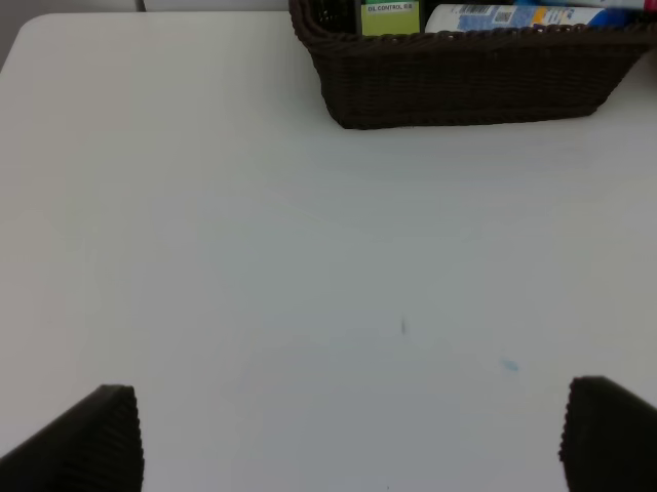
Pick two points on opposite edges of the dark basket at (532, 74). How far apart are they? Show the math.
Real span ≈ 26.7 cm
Edges: (314, 64), (632, 64)
Span in pixels = 632 − 314 = 318 px
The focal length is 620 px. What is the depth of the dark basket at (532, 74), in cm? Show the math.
Depth = focal length × real span / span in pixels = 620 × 26.7 / 318 = 52.1 cm
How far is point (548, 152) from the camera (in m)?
0.566
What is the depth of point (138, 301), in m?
0.463
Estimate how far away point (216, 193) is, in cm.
53.1
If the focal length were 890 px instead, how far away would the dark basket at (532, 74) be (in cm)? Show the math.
Depth = focal length × real span / span in pixels = 890 × 26.7 / 318 = 74.7 cm
